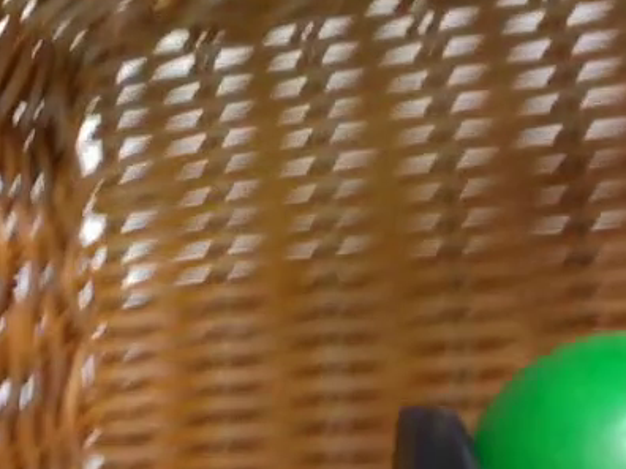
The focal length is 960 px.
How far is the spot at 609,453 from where the picture was taken, in inches?
Answer: ~3.7 in
How far is the spot at 618,452 from me, looking through this camera, in inches?
Answer: ~3.7 in
The spot at 456,446 closer than 8 in to the lens?
Answer: yep
Camera distance of the spot at 555,406, in inches?
Answer: ~3.9 in
How far from the spot at 618,452 is the spot at 555,406, in inches?
Answer: ~0.3 in
